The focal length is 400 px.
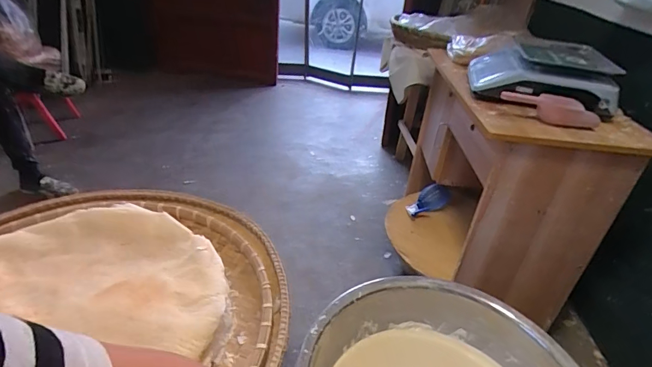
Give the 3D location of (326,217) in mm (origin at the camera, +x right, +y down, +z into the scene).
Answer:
(4, 160, 1886)

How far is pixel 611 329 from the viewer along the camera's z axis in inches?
48.20

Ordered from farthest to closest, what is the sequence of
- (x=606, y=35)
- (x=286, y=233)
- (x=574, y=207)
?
1. (x=286, y=233)
2. (x=606, y=35)
3. (x=574, y=207)

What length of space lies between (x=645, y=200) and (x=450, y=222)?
0.566 m

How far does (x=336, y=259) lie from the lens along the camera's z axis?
154.7cm

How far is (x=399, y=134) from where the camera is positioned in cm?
202.1

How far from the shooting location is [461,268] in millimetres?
1112

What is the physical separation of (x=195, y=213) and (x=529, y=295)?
37.95 inches

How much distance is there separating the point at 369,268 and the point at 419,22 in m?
0.926

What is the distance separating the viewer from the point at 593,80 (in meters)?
0.964

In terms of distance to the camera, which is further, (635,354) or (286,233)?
(286,233)

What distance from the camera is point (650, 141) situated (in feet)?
3.124

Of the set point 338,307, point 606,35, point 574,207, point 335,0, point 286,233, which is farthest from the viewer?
point 335,0

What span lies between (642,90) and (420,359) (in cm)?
102.0

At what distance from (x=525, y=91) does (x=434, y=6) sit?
1.277 meters

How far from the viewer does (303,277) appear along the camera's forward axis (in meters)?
1.493

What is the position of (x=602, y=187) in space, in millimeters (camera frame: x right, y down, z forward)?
(648, 10, 944)

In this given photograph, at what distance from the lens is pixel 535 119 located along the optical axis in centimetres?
95.9

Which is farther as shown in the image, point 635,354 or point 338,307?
point 635,354

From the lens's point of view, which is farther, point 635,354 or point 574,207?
point 635,354

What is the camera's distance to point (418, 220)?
1433 mm

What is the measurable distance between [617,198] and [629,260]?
353 millimetres

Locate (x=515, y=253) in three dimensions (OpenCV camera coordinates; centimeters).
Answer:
(50.4, 18.5, 107.3)
